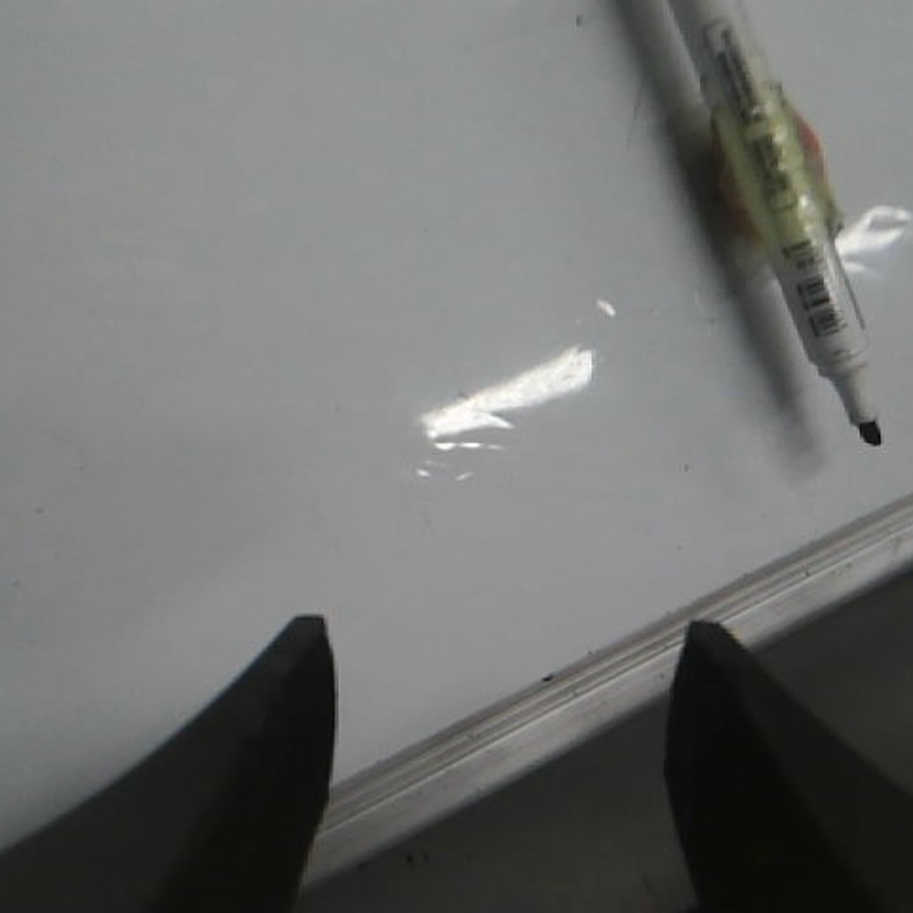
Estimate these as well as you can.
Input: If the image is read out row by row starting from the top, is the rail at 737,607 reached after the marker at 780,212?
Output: Yes
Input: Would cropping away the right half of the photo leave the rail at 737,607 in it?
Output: No
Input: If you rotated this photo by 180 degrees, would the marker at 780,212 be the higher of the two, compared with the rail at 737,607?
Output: No
